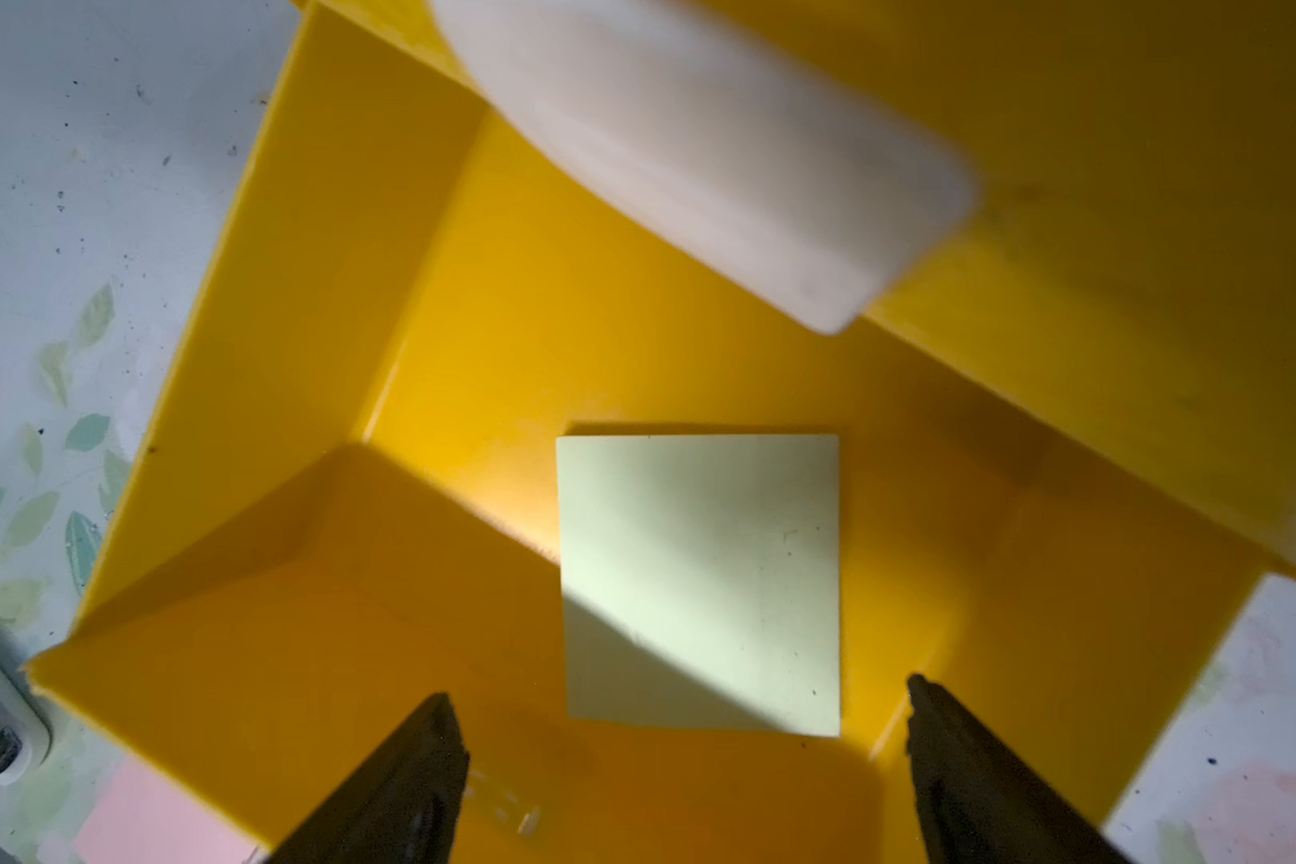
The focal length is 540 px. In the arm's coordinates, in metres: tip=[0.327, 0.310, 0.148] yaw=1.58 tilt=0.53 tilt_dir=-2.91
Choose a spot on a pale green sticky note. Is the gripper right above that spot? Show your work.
Pale green sticky note: at (697, 521)
Spot straight below the gripper: (697, 614)
Offset right in the image: about 0.000 m
Offset up in the image: about 0.024 m
Image right, in the arm's axes = (cos(yaw), sin(yaw)) = (cos(1.58), sin(1.58)) = (-0.009, 1.000)
Image up, in the arm's axes = (-sin(yaw), cos(yaw)) = (-1.000, -0.009)
Move = offset right * image right + offset up * image up = 0.000 * (-0.009, 1.000) + 0.024 * (-1.000, -0.009) = (-0.024, 0.000) m
Target = tip + move = (0.327, 0.310) + (-0.024, 0.000) = (0.303, 0.310) m
Length of the move = sqrt((-0.024)^2 + 0.000^2) = 0.024 m
Lined up (within 0.02 m)? 0.024 >= 0.02, so no
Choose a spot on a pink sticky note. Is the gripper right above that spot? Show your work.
Pink sticky note: at (146, 826)
Spot straight below the gripper: (697, 614)
Offset right in the image: about -0.272 m
Offset up in the image: about -0.133 m
Image right, in the arm's axes = (cos(yaw), sin(yaw)) = (cos(1.58), sin(1.58)) = (-0.009, 1.000)
Image up, in the arm's axes = (-sin(yaw), cos(yaw)) = (-1.000, -0.009)
Move = offset right * image right + offset up * image up = -0.272 * (-0.009, 1.000) + (-0.133) * (-1.000, -0.009) = (0.135, -0.271) m
Target = tip + move = (0.327, 0.310) + (0.135, -0.271) = (0.462, 0.039) m
Length of the move = sqrt(0.135^2 + (-0.271)^2) = 0.303 m
Lined up (within 0.02 m)? 0.303 >= 0.02, so no
